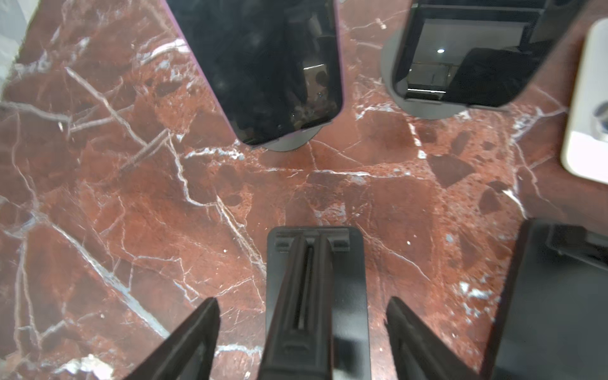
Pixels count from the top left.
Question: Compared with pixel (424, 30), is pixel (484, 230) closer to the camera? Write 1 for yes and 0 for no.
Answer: 0

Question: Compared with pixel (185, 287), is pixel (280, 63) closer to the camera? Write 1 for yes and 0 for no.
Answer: 1

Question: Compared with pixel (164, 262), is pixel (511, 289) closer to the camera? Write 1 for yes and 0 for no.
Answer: 1

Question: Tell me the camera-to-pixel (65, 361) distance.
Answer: 176 mm

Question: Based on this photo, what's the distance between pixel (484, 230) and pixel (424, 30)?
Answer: 126 mm

